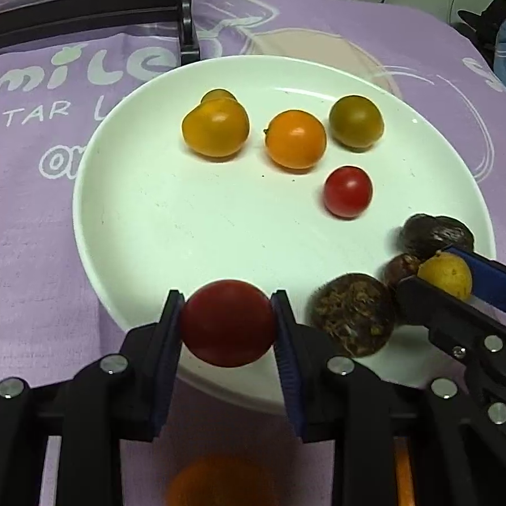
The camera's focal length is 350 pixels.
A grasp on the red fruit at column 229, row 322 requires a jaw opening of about 1.1 in.
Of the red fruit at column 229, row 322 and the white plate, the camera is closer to the red fruit.
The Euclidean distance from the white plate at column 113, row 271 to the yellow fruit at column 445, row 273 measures 5.6 in.
